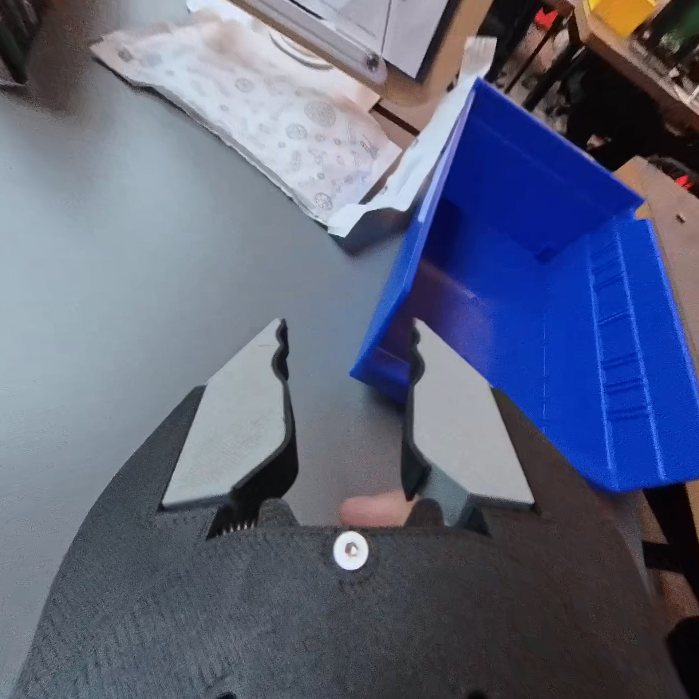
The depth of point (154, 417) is 6.8 in.
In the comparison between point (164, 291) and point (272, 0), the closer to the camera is point (164, 291).
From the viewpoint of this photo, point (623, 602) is 1.9 in away.
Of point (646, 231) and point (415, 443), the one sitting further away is point (646, 231).
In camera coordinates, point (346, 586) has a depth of 1.8 in.
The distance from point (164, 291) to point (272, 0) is 10.5 in.
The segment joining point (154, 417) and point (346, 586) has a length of 6.7 in.
